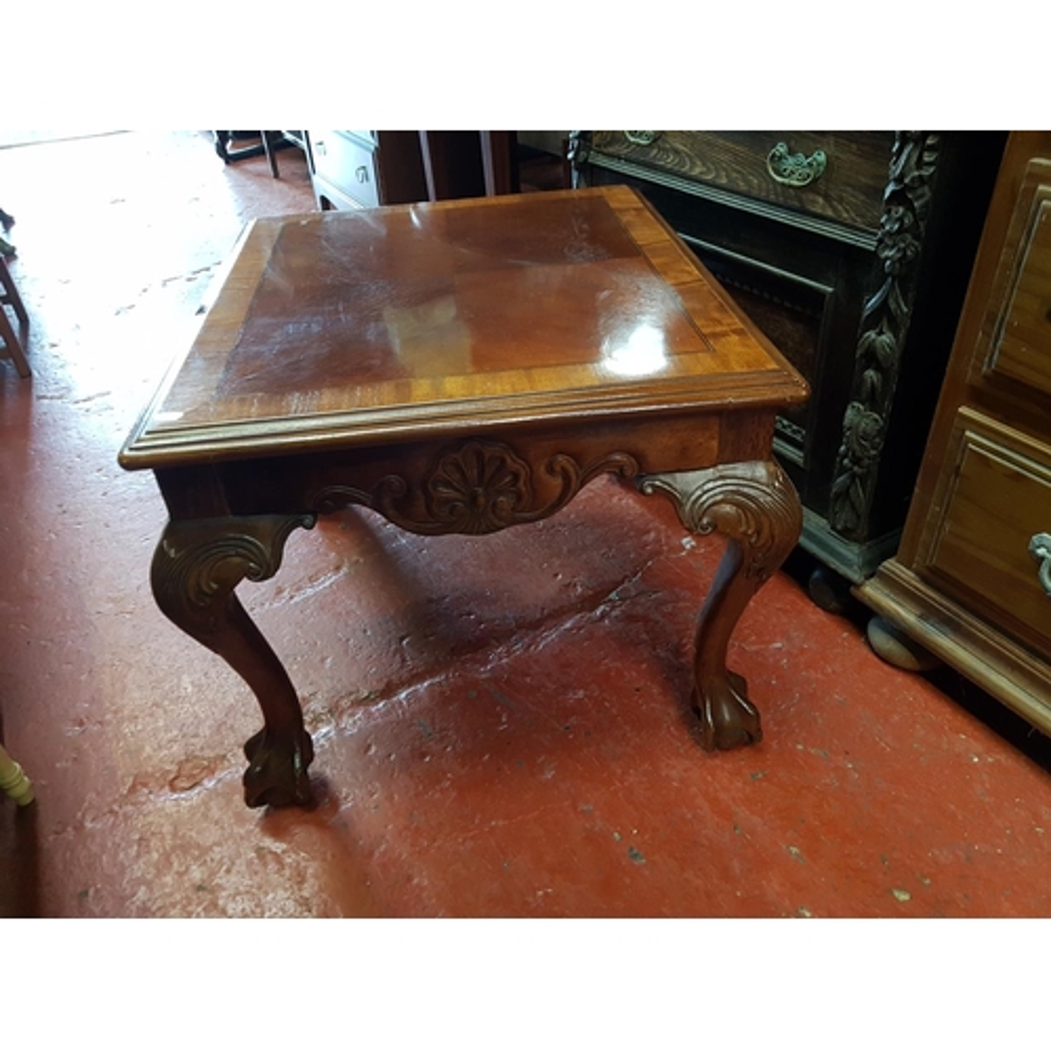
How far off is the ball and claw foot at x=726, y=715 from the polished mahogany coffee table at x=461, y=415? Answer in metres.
0.56
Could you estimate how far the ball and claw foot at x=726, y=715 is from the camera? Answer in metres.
1.41
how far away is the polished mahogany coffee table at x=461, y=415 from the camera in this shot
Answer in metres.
1.11
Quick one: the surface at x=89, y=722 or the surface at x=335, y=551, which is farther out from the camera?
surface at x=335, y=551
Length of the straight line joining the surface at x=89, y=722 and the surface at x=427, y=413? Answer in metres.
0.76
